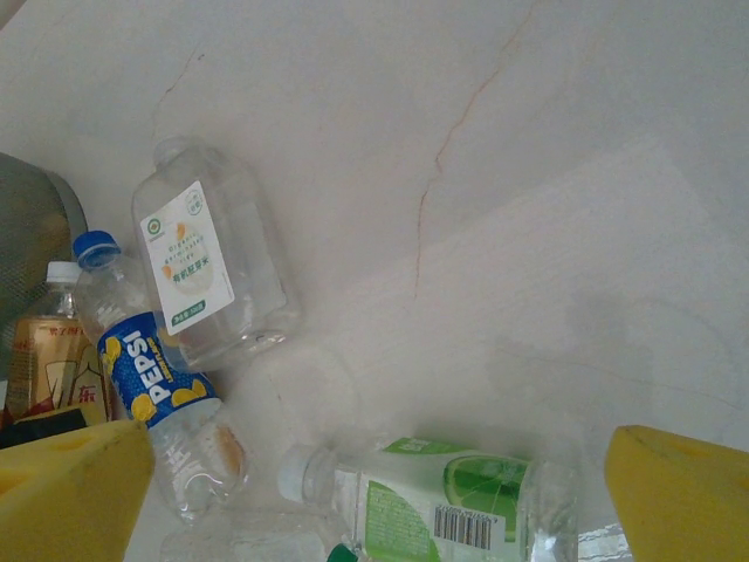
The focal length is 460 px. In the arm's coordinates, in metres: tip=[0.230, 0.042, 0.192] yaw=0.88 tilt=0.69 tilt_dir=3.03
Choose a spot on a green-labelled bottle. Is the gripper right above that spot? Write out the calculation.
Green-labelled bottle: pixel (445, 498)
Going straight down, the gripper lands at: (511, 369)
Gap right in the picture: about -0.023 m
Gap up in the picture: about -0.055 m
Picture right, in the arm's axes = (cos(yaw), sin(yaw)) = (cos(0.88), sin(0.88)) = (0.637, 0.771)
Picture up, in the arm's axes = (-sin(yaw), cos(yaw)) = (-0.771, 0.637)
Move = gap right * picture right + gap up * picture up = -0.023 * (0.637, 0.771) + (-0.055) * (-0.771, 0.637) = (0.028, -0.053) m
Goal = tip + move = (0.230, 0.042) + (0.028, -0.053) = (0.258, -0.011) m
Distance to move = sqrt(0.028^2 + (-0.053)^2) = 0.060 m
Lined up (within 0.02 m)? 0.060 >= 0.02, so no
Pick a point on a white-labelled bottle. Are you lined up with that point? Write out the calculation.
White-labelled bottle: pixel (212, 269)
Going straight down, the gripper lands at: (511, 369)
Gap right in the picture: about -0.173 m
Gap up in the picture: about 0.058 m
Picture right, in the arm's axes = (cos(yaw), sin(yaw)) = (cos(0.88), sin(0.88)) = (0.637, 0.771)
Picture up, in the arm's axes = (-sin(yaw), cos(yaw)) = (-0.771, 0.637)
Move = gap right * picture right + gap up * picture up = -0.173 * (0.637, 0.771) + 0.058 * (-0.771, 0.637) = (-0.155, -0.096) m
Goal = tip + move = (0.230, 0.042) + (-0.155, -0.096) = (0.075, -0.054) m
Distance to move = sqrt((-0.155)^2 + (-0.096)^2) = 0.182 m
Lined up (within 0.02 m)? 0.182 >= 0.02, so no
